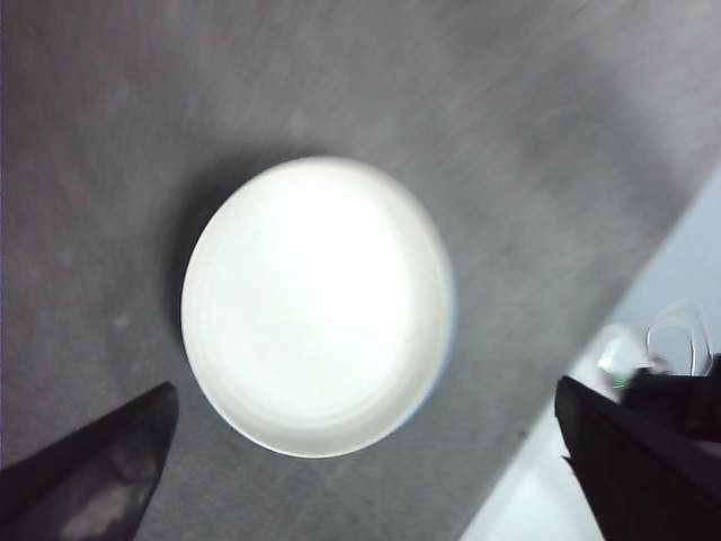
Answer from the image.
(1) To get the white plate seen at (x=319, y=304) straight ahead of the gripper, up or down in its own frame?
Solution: Down.
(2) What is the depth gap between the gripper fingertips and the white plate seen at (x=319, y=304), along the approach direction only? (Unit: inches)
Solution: 9 inches.
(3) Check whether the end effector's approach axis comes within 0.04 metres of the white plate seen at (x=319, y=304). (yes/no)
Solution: No.
